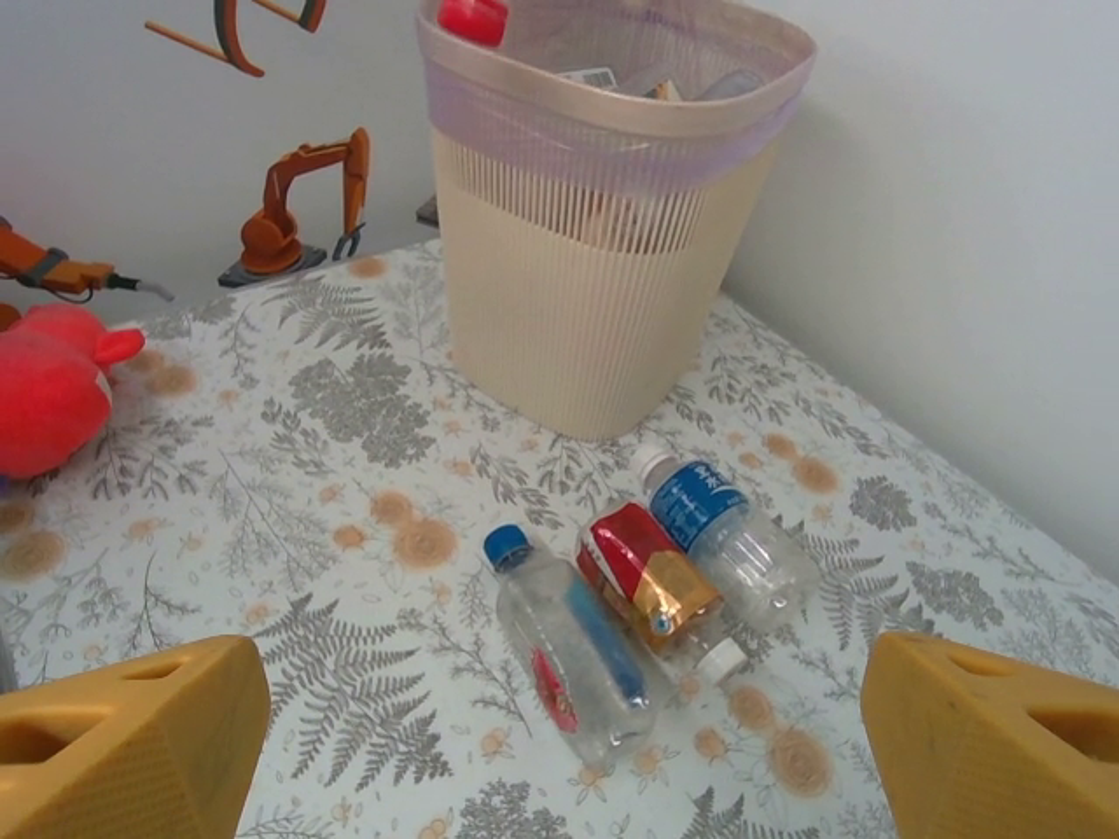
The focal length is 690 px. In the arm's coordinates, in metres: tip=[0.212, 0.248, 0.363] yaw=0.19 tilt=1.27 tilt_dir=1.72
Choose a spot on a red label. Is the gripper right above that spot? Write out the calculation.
Red label: pixel (549, 686)
Spot straight below the gripper: below the image
Error right in the image ≈ 0.029 m
Error up in the image ≈ 0.140 m
Image right, in the arm's axes = (cos(yaw), sin(yaw)) = (cos(0.19), sin(0.19)) = (0.982, 0.189)
Image up, in the arm's axes = (-sin(yaw), cos(yaw)) = (-0.189, 0.982)
Move = error right × image right + error up × image up = 0.029 × (0.982, 0.189) + 0.140 × (-0.189, 0.982) = (0.002, 0.143) m
Goal = tip + move = (0.212, 0.248) + (0.002, 0.143) = (0.214, 0.391) m
Length of the move = √(0.002² + 0.143²) = 0.143 m
Lined up (within 0.02 m)? 0.143 ≥ 0.02, so no
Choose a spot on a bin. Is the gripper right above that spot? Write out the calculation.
Bin: pixel (597, 205)
Spot straight below the gripper: below the image
Error right in the image ≈ 0.036 m
Error up in the image ≈ 0.363 m
Image right, in the arm's axes = (cos(yaw), sin(yaw)) = (cos(0.19), sin(0.19)) = (0.982, 0.189)
Image up, in the arm's axes = (-sin(yaw), cos(yaw)) = (-0.189, 0.982)
Move = error right × image right + error up × image up = 0.036 × (0.982, 0.189) + 0.363 × (-0.189, 0.982) = (-0.033, 0.363) m
Goal = tip + move = (0.212, 0.248) + (-0.033, 0.363) = (0.179, 0.611) m
Length of the move = √((-0.033)² + 0.363²) = 0.364 m
Lined up (within 0.02 m)? 0.364 ≥ 0.02, so no
